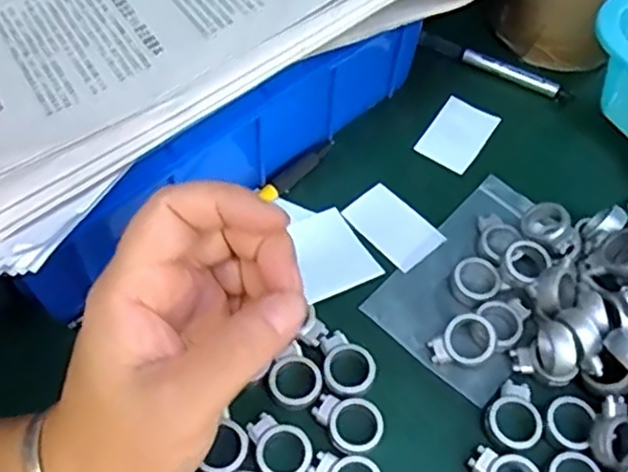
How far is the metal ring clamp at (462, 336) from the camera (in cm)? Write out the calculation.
Edges: (427, 343), (497, 342)
Actual size ≈ 3.6 cm
Size in the image = sqrt((497 - 427)^2 + (343 - 342)^2) = 70 px
Focal length ≈ 660 px
Distance from the camera = focal length * actual size / size in the image = 660 * 3.6 / 70 = 33.9 cm
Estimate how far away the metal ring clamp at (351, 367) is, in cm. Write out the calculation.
Edges: (338, 330), (339, 395)
Actual size ≈ 3.3 cm
Size in the image = sqrt((339 - 338)^2 + (395 - 330)^2) = 65 px
Distance from the camera = focal length * actual size / size in the image = 660 * 3.3 / 65 = 33.5 cm
